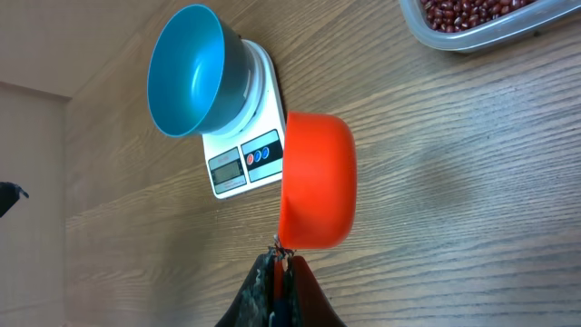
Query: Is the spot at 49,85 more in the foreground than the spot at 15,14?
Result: nope
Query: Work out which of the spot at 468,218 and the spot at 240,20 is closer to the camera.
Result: the spot at 468,218
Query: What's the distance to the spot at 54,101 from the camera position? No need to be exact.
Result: 36 in
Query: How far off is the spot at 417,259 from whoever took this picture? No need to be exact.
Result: 11 in
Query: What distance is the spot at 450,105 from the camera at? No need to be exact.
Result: 11 in
